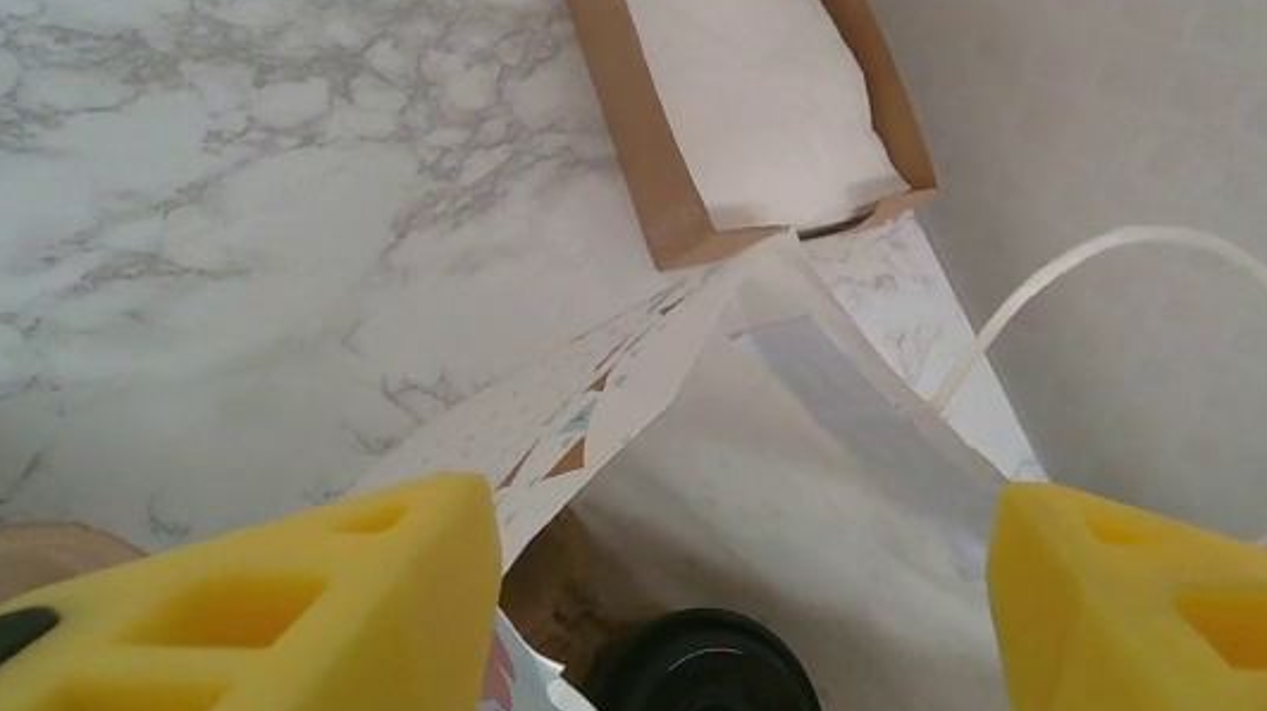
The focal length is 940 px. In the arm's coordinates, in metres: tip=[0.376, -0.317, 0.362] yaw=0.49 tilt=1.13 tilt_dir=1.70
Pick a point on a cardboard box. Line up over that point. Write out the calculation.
Cardboard box: at (681, 232)
Where the gripper would land: (186, 667)
Error right in the image ≈ 0.182 m
Error up in the image ≈ 0.227 m
Image right, in the arm's axes = (cos(yaw), sin(yaw)) = (cos(0.49), sin(0.49)) = (0.882, 0.471)
Image up, in the arm's axes = (-sin(yaw), cos(yaw)) = (-0.471, 0.882)
Move = error right × image right + error up × image up = 0.182 × (0.882, 0.471) + 0.227 × (-0.471, 0.882) = (0.054, 0.286) m
Goal = tip + move = (0.376, -0.317) + (0.054, 0.286) = (0.430, -0.031) m
Distance to move = √(0.054² + 0.286²) = 0.291 m
Lined up to begin with (within 0.02 m)? 0.291 ≥ 0.02, so no
